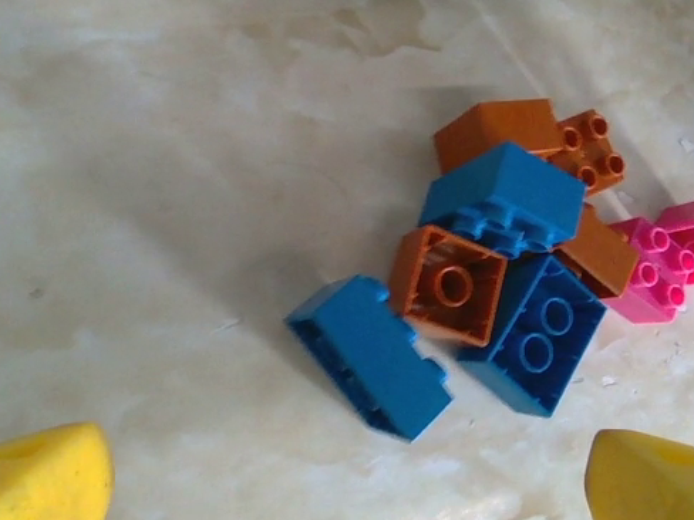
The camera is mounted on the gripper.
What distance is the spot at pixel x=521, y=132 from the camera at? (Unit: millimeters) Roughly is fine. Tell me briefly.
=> About 191 mm from the camera.
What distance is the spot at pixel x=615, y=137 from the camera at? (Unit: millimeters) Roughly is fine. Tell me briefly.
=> I'd say 249 mm.
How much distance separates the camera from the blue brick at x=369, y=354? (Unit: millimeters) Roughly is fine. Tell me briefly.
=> 160 mm or so.
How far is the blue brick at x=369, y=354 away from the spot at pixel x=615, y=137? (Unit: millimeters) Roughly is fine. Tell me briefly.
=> It's about 167 mm.
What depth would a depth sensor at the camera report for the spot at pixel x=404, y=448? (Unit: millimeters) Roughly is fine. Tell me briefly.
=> 193 mm from the camera.
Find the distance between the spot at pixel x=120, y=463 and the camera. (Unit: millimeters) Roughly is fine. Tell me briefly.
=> Estimated at 162 mm.
